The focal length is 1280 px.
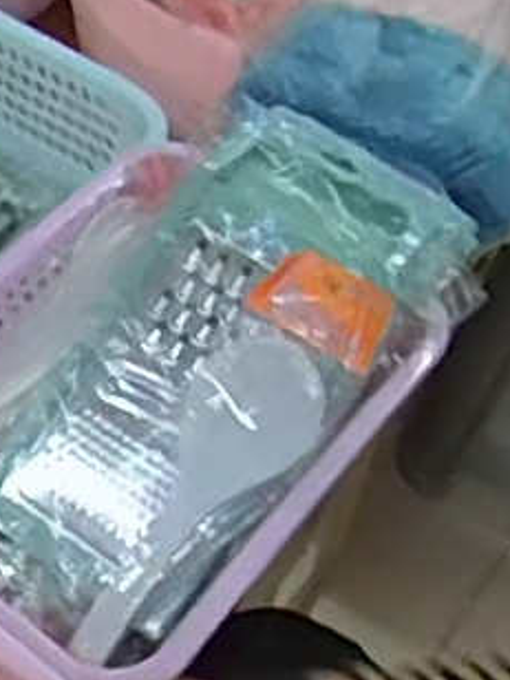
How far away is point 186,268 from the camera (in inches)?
26.32

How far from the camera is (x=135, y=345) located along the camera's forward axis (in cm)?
65.8

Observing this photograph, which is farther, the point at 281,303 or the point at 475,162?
the point at 475,162

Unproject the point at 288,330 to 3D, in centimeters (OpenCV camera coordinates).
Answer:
(1.6, -0.5, 64.4)

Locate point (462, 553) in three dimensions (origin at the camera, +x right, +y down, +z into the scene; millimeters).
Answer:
(192, 199, 1222)

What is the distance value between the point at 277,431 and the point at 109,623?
12.3cm

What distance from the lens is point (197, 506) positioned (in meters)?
0.613

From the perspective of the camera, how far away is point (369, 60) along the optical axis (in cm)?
77.7

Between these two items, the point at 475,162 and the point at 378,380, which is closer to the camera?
the point at 378,380

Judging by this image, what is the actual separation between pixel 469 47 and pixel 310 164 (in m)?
0.173

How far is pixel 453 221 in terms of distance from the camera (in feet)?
2.254

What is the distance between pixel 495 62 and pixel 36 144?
29.4 centimetres

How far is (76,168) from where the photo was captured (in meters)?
0.818

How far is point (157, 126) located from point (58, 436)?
0.740 ft

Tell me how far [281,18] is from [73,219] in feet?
0.650

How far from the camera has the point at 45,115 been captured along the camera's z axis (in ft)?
2.705

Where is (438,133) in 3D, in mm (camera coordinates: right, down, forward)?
(107, -122, 767)

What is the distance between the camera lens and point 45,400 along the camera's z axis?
0.658 meters

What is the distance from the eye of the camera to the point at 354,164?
69.3cm

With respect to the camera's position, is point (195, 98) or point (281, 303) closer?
point (281, 303)

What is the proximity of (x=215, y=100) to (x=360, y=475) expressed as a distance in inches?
20.92
